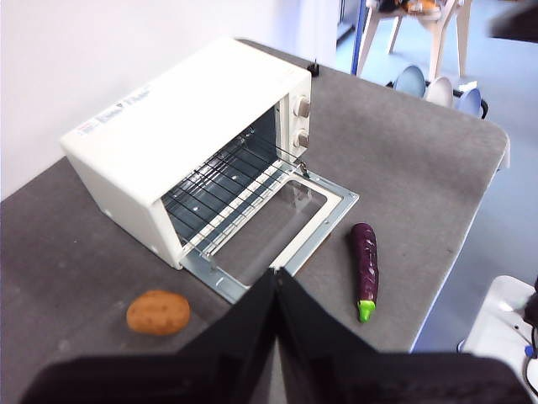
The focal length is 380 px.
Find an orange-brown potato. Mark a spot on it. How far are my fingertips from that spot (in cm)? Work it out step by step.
Where the fingertips would meet: pixel (278, 294), depth ≈ 12.3 cm
Orange-brown potato: pixel (158, 313), depth ≈ 55.2 cm
Forward = object depth - fingertip depth = 55.2 - 12.3 = 42.9 cm
Right of the fingertips ≈ -16.9 cm
Down from the fingertips ≈ 13.0 cm
Distance = √(forward² + right² + down²) = √(42.9² + (-16.9)² + 13.0²) = 47.9 cm
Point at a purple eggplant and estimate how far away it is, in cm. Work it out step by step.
Position in the image: (364, 268)
Opposite edges: (362, 223), (370, 316)
Size in pixels = √((370 - 362)² + (316 - 223)²) = 93 px
Real size ≈ 15.8 cm
Depth = focal length · real size / size in pixels = 380 · 15.8 / 93 = 64.6 cm
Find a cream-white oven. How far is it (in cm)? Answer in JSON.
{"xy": [181, 135], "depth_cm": 55.2}
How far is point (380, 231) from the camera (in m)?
0.686
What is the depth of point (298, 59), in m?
1.044
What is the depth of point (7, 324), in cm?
60.7
